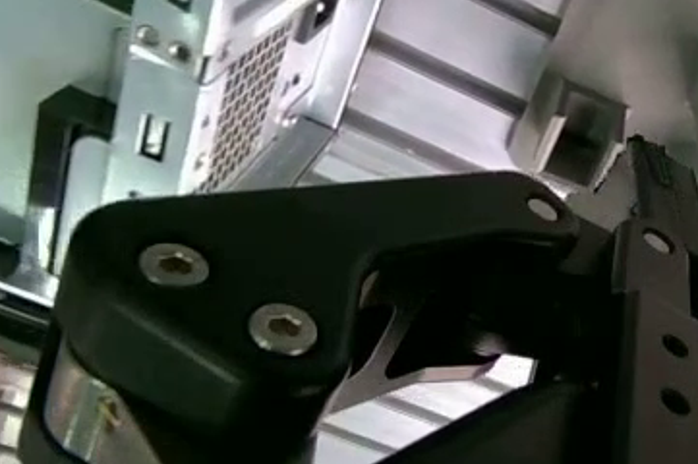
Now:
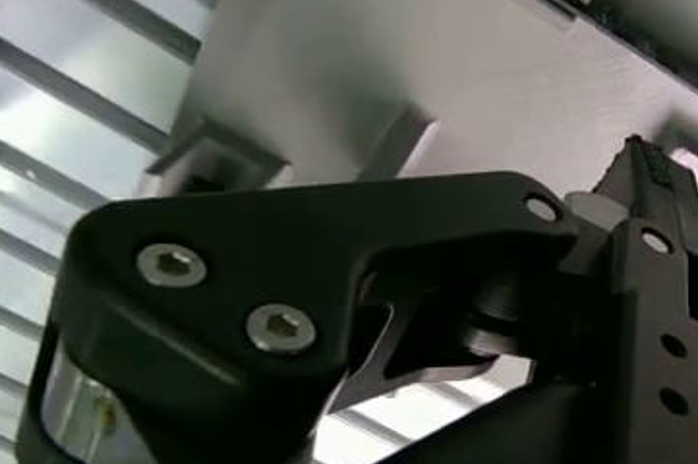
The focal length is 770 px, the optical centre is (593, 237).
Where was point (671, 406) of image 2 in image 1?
on the gripper
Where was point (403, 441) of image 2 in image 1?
out of view
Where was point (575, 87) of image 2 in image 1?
out of view
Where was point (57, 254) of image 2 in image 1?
hidden
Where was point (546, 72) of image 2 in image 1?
out of view
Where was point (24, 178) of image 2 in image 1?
[406, 155]
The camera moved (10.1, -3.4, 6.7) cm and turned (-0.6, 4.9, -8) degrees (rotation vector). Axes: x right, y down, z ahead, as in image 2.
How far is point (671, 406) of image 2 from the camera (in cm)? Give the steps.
Match in image 1: it moves with the camera, so can't triangulate
Depth ≈ 8.8 cm
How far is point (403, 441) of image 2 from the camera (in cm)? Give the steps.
Match in image 1: out of view, so can't triangulate
Depth ≈ 34.6 cm
